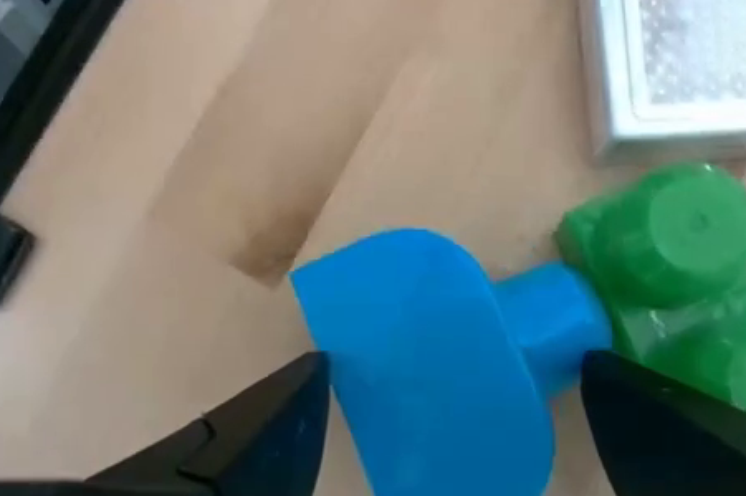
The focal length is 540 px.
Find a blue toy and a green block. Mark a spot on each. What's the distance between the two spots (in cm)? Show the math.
Blue toy: at (440, 377), depth ≈ 10.5 cm
Green block: at (700, 295), depth ≈ 10.0 cm
Offset across the image ≈ 5.2 cm
Depth offset = 10.5 − 10.0 = 0.5 cm
Total distance = √(offset across the image² + depth offset²) = √(5.2² + 0.5²) = 5.2 cm
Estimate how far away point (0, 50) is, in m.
0.165
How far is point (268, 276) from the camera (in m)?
0.144
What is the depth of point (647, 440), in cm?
8.2
